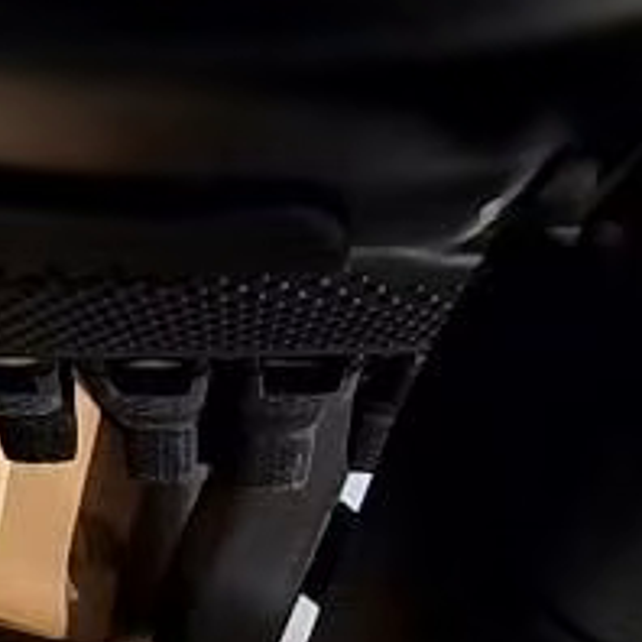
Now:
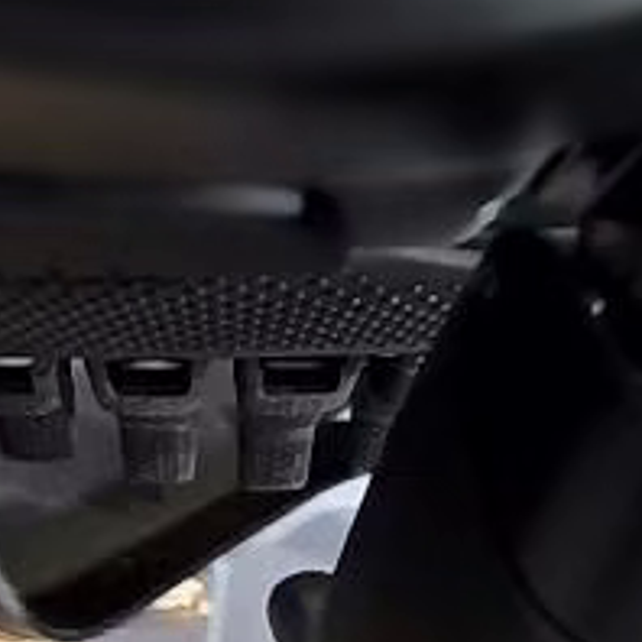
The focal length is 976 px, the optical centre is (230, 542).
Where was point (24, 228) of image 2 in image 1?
on the gripper
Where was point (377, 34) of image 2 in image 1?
on the gripper
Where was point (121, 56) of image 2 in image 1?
on the gripper
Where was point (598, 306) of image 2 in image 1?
on the gripper
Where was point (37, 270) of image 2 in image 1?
on the gripper
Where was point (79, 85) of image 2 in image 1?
on the gripper
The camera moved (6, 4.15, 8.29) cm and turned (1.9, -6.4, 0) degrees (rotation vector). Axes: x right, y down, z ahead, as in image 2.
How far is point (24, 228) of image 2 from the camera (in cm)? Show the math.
In image 1: it moves with the camera, so can't triangulate
Depth by eye ≈ 6.0 cm
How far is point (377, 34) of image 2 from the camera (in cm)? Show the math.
In image 1: it moves with the camera, so can't triangulate
Depth by eye ≈ 4.7 cm
